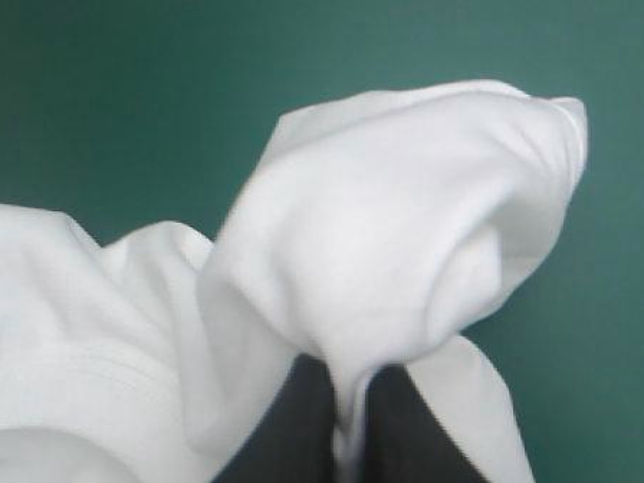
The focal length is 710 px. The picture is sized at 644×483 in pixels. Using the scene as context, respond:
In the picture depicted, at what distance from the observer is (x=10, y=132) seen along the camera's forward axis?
0.259 meters

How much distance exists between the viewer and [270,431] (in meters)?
0.093

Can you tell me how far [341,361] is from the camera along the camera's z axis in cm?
11.7

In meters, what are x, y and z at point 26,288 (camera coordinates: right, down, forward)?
(-0.090, 0.014, 0.220)

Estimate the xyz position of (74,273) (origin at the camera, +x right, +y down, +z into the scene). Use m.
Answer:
(-0.075, 0.010, 0.218)

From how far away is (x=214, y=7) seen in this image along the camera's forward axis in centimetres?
25.4

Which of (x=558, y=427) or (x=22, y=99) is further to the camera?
(x=22, y=99)

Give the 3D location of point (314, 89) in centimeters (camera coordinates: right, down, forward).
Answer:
(-0.3, -5.2, 24.1)

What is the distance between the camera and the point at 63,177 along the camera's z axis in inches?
9.91

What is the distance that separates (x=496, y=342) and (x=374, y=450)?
0.131 meters

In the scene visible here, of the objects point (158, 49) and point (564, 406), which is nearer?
point (564, 406)

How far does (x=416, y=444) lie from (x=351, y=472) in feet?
0.091

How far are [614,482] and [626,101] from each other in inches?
4.52

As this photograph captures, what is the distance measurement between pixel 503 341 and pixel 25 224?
0.152 meters

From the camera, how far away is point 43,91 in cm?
26.0

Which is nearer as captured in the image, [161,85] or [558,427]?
[558,427]

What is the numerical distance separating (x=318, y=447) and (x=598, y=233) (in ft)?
0.505

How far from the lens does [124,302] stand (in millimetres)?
214

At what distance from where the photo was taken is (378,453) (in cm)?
9.0

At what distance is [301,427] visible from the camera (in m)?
0.093

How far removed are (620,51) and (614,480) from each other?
131 millimetres
